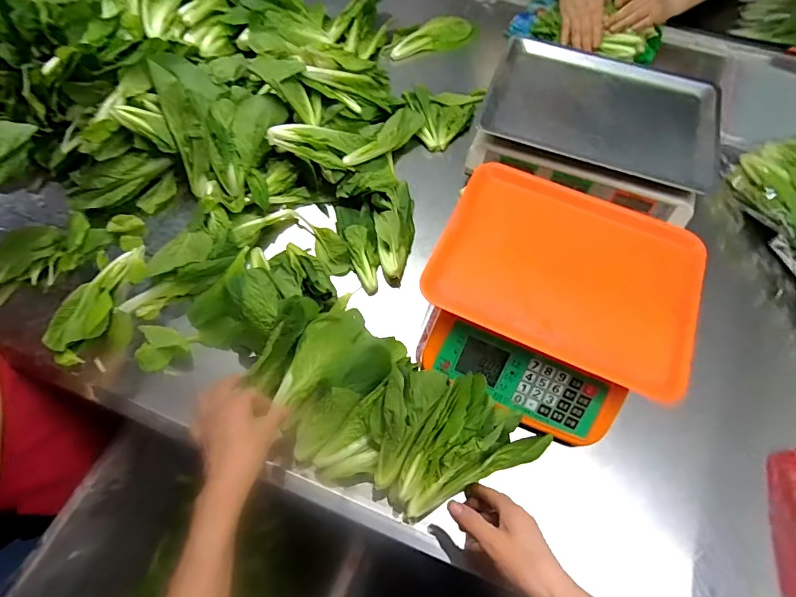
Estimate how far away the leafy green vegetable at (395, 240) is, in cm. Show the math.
Edge pixels: (387, 189), (399, 287)
Real size ≈ 15.0 cm
Apparent size = sqrt((399 - 387)^2 + (287 - 189)^2) = 99 px
Focal length ≈ 440 px
Depth = focal length * real size / apparent size = 440 * 15.0 / 99 = 66.7 cm
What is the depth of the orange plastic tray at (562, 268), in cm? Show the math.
Edge pixels: (445, 224), (697, 328)
Real size ≈ 32.7 cm
Apparent size = sqrt((697 - 445)^2 + (328 - 224)^2) = 273 px
Depth = focal length * real size / apparent size = 440 * 32.7 / 273 = 52.7 cm
